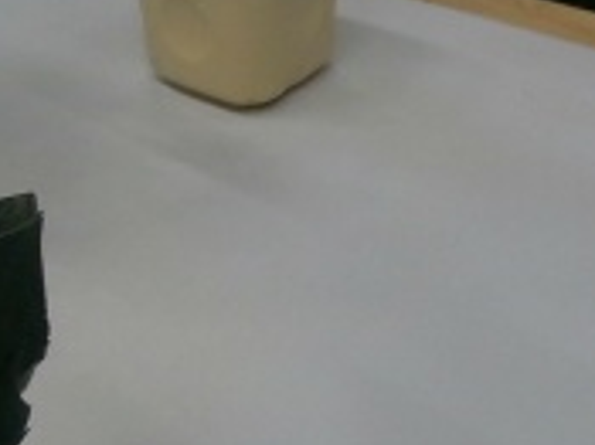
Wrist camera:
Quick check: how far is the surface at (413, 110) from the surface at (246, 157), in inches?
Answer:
3.6
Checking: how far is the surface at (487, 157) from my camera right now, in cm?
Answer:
34.1
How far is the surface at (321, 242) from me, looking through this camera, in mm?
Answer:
295
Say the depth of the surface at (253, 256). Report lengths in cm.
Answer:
28.9
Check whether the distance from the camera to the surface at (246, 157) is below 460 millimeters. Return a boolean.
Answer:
true
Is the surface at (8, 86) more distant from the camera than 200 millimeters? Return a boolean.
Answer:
true
